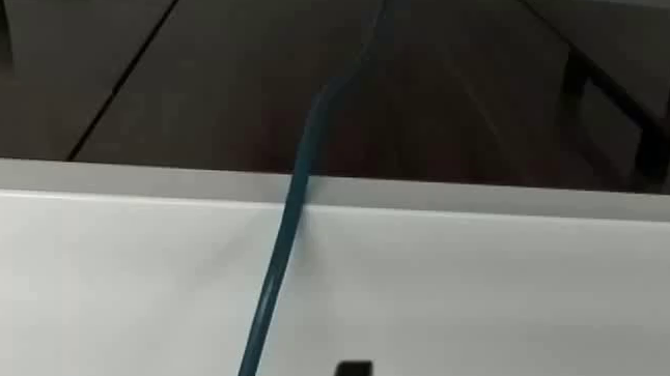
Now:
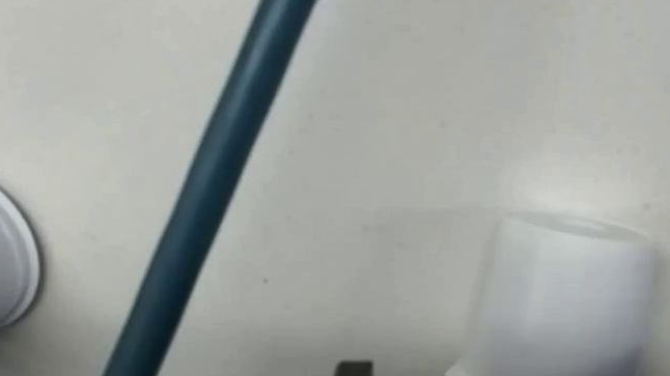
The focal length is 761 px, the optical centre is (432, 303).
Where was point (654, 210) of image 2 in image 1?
out of view
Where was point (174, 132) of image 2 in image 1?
out of view
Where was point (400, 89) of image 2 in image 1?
[277, 375]
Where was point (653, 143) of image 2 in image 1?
[385, 374]
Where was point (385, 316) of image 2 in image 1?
out of view
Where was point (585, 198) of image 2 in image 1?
out of view
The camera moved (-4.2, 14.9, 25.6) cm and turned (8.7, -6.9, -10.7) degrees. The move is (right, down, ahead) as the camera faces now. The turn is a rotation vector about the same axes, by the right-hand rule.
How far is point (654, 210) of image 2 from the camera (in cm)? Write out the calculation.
Same point in image 1: out of view, so can't triangulate
Estimated depth ≈ 19.5 cm
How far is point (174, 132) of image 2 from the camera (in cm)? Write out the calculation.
Same point in image 1: out of view, so can't triangulate
Estimated depth ≈ 19.4 cm
